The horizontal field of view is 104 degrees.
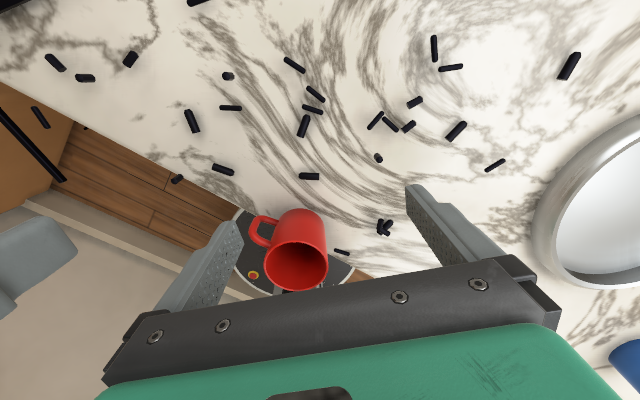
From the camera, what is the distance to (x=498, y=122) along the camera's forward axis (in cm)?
35.9

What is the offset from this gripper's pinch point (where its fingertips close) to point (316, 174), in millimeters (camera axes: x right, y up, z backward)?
(-6, 50, -218)

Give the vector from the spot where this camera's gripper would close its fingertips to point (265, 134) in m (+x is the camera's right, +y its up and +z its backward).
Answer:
(-0.080, 0.106, -0.200)

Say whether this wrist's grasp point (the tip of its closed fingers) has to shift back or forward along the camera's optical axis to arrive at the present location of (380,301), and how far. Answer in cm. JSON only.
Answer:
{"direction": "back", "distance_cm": 9.7}

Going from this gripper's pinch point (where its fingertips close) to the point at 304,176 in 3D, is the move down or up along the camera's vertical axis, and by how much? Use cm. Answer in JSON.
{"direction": "up", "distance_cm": 4.7}

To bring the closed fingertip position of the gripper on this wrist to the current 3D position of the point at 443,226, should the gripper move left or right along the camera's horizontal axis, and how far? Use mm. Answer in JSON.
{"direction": "right", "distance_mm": 55}

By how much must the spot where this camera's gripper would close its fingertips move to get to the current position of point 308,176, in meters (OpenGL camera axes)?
(-0.018, 0.047, -0.217)

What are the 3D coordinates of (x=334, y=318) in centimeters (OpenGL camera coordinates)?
(0.4, -3.1, -6.6)

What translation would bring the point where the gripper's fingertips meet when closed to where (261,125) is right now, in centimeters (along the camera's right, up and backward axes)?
(-8.5, 11.8, -19.5)

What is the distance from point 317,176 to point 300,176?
0.026 m

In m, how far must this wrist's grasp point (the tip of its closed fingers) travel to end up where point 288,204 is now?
0.256

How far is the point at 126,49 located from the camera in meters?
0.317

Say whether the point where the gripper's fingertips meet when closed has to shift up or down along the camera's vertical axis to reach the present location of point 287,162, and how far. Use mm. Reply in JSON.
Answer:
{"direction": "up", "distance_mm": 68}

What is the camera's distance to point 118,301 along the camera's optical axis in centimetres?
109.2

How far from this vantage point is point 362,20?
305 mm

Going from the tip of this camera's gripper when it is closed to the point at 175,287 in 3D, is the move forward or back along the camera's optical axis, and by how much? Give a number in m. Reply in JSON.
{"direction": "back", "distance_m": 0.053}

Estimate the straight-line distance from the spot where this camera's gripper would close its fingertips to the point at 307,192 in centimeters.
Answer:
24.3

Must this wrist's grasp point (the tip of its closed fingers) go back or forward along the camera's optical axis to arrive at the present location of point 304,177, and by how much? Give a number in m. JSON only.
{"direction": "forward", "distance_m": 0.218}
